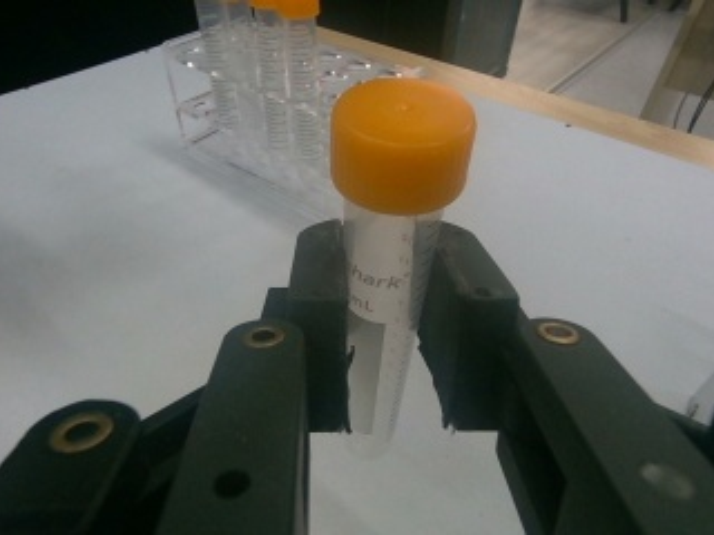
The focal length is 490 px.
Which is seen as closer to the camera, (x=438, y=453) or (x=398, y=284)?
(x=398, y=284)

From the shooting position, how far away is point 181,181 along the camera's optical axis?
32.5cm

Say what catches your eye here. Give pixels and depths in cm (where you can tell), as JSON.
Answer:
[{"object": "cap", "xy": [404, 141], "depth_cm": 5.4}, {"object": "clear tube", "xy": [389, 277]}]

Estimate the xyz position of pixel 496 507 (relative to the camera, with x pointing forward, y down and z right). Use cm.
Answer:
(17.8, 8.8, 5.1)

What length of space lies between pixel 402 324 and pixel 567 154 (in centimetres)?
33.4

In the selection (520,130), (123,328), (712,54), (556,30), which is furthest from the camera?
(556,30)

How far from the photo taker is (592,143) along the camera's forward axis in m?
0.38

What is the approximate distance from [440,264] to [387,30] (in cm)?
148.9

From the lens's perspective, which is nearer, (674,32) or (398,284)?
(398,284)

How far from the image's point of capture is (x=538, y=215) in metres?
0.31

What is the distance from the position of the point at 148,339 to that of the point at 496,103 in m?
0.34

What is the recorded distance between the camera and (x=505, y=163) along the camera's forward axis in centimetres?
35.4

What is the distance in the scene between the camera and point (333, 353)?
0.08 metres

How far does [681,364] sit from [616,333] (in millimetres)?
30

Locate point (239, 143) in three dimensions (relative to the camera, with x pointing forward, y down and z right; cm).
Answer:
(31.8, -8.2, -7.7)

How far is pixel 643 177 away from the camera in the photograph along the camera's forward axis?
34.5 centimetres

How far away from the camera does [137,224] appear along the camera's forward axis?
0.29 meters

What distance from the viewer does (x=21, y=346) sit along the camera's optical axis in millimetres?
221
